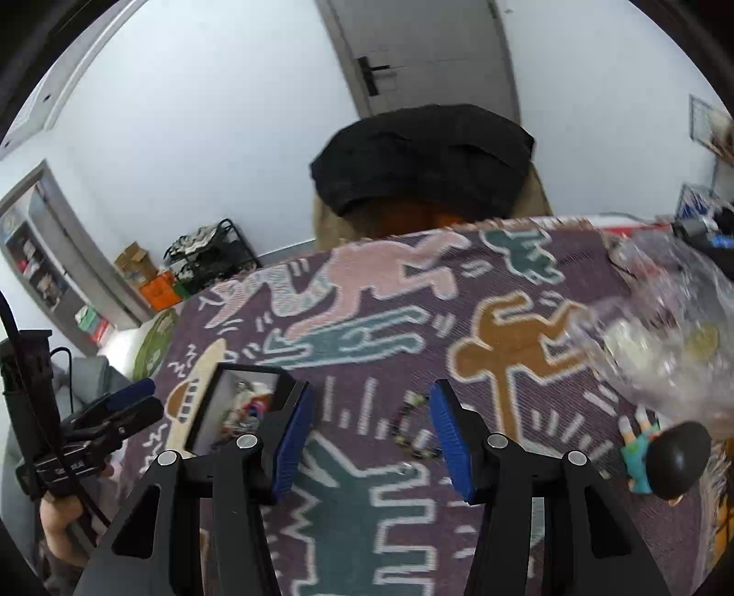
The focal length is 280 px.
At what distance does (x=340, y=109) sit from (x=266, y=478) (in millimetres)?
1627

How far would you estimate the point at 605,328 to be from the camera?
0.217 metres

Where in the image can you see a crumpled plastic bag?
[664, 339]

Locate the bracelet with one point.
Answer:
(415, 428)

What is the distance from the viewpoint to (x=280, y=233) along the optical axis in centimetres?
183.3

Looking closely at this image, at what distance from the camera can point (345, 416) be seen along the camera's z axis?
279 mm

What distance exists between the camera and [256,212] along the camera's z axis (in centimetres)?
168.6

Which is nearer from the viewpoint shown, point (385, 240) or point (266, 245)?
point (385, 240)

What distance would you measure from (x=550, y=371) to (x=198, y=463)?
29.0 cm

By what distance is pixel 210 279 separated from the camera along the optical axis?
186.1 cm

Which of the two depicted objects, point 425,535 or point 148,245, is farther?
point 148,245

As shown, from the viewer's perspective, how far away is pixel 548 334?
26.5 cm

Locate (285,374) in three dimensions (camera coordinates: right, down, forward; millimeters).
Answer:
(-85, 58, 267)

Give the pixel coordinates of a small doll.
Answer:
(661, 453)

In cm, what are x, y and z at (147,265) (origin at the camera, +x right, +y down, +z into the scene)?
(-198.4, -44.3, 189.7)

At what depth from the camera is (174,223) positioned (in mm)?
1690

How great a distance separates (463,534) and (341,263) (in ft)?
1.241

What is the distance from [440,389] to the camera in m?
0.108

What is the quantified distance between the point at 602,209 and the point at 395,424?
1.091 meters

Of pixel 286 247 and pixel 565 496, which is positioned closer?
pixel 565 496
